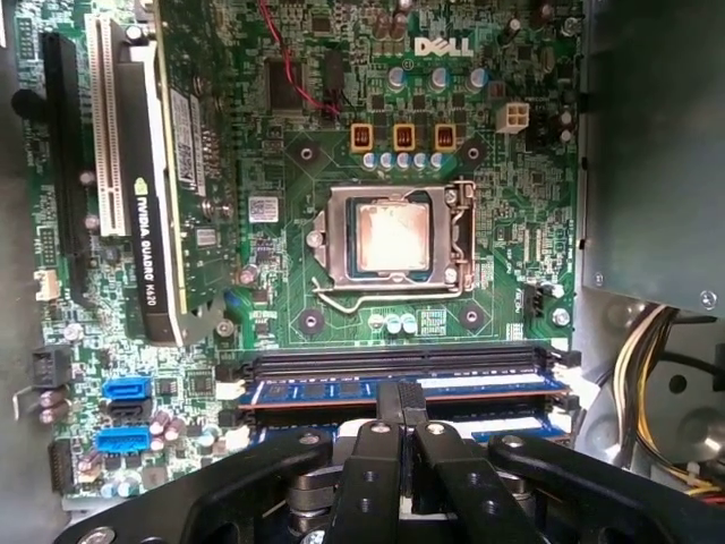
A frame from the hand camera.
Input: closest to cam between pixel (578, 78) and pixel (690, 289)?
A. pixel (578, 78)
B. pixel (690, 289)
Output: B.
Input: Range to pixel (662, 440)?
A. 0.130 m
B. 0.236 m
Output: B.
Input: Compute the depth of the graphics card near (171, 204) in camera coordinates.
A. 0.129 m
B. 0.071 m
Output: A.
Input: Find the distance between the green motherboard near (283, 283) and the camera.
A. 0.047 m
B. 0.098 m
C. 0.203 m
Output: C.
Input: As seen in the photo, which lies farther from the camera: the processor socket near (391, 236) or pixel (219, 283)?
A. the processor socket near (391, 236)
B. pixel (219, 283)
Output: A.
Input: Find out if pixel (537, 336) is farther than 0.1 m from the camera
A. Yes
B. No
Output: A.
